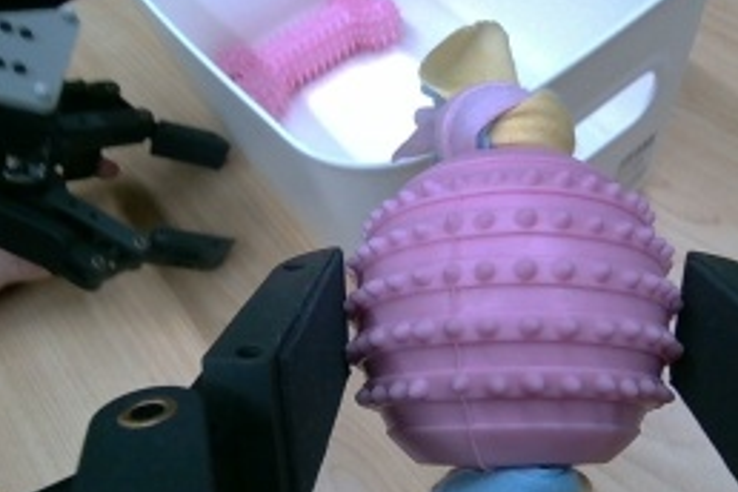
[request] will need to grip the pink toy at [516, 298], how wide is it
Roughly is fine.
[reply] 5 cm
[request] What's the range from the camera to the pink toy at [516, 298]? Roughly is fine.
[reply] 8 cm
